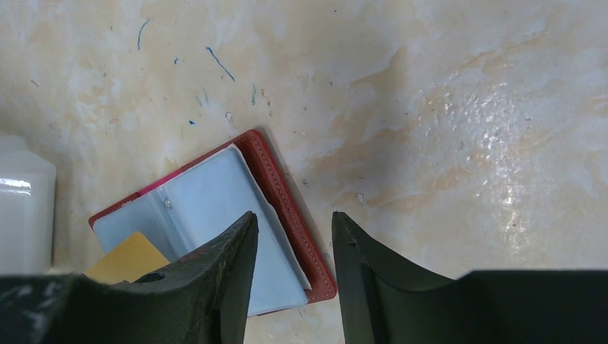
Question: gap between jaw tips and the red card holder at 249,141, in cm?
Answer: From the end effector fingertips to the red card holder at 249,141 it is 5.1 cm.

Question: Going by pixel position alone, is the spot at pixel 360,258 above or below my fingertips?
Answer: The spot at pixel 360,258 appears below the fingertips in the photo.

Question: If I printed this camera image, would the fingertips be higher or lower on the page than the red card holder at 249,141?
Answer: In the camera image, the fingertips appear lower than the red card holder at 249,141.

